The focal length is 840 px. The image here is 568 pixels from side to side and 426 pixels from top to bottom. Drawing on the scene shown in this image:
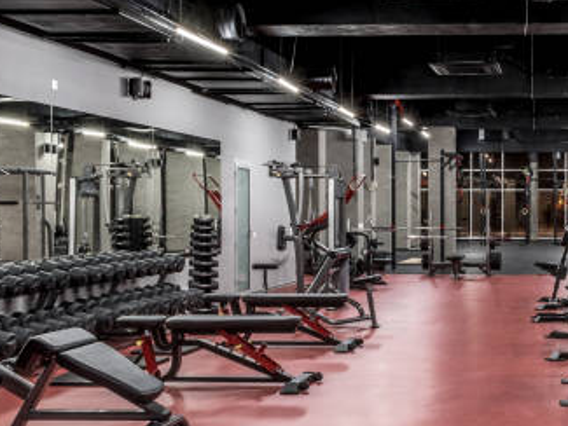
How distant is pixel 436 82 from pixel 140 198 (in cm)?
587

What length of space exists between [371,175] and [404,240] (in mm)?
8395

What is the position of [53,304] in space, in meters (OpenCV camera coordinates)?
(-1.89, 0.76, 7.15)

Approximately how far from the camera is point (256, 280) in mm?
13220

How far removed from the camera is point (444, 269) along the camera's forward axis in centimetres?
1651

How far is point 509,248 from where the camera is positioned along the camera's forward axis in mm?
24083

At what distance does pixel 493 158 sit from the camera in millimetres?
27777

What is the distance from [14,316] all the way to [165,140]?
12.9 ft

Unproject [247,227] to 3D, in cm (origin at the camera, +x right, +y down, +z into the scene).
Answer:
(-54, 22, 1274)

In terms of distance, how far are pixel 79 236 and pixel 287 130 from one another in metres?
7.31

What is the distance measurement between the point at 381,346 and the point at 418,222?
12.8 meters

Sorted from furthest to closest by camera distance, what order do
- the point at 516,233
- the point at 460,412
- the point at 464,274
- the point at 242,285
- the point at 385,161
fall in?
the point at 516,233 > the point at 385,161 > the point at 464,274 > the point at 242,285 > the point at 460,412

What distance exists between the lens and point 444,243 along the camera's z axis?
1777 cm

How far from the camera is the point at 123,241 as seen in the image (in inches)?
354

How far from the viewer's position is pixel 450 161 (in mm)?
16027

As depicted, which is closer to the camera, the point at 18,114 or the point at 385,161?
the point at 18,114

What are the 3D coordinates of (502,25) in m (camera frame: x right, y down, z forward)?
(2.17, -1.87, 8.22)

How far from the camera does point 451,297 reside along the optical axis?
11.8m

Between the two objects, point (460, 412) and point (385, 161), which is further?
point (385, 161)

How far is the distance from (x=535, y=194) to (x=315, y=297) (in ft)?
71.8

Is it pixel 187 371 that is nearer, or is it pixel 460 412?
pixel 460 412

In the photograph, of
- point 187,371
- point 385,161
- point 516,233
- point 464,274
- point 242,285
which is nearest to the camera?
point 187,371

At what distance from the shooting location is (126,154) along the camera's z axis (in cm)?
905
